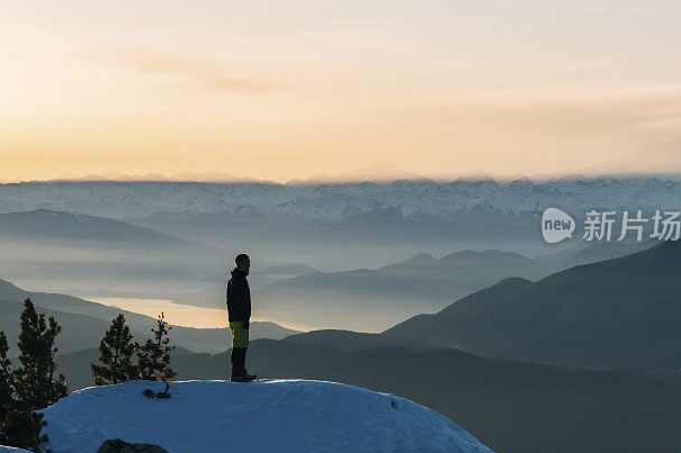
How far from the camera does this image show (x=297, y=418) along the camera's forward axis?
20.9 metres

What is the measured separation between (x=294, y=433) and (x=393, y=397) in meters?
3.84

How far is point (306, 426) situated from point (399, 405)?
311cm

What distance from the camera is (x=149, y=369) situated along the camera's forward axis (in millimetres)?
24070

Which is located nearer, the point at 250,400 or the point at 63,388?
the point at 250,400

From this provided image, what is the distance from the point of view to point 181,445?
19461 mm

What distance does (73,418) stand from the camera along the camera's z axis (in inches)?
807

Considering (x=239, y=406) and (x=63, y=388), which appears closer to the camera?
(x=239, y=406)

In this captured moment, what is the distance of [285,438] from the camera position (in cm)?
2005

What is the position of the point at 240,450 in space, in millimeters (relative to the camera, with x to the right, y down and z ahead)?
(-2480, 5550, 19570)

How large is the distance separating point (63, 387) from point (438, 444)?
20.2m

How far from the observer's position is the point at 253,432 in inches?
799

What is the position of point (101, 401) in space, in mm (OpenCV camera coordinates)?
(-6576, 4847, 21790)

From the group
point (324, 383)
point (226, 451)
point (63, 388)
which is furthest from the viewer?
point (63, 388)

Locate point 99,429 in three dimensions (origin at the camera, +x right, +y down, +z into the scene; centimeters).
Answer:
(-608, 515, 1995)

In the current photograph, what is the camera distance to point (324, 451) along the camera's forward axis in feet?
64.5

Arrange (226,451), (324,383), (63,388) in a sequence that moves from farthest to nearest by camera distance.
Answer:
(63,388)
(324,383)
(226,451)

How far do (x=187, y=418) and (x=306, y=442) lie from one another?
3.34 m

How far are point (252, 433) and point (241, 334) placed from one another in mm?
2693

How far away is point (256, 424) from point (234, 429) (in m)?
0.58

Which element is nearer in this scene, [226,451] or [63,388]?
[226,451]

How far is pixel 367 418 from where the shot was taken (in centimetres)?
2122

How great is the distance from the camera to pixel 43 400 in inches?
1250
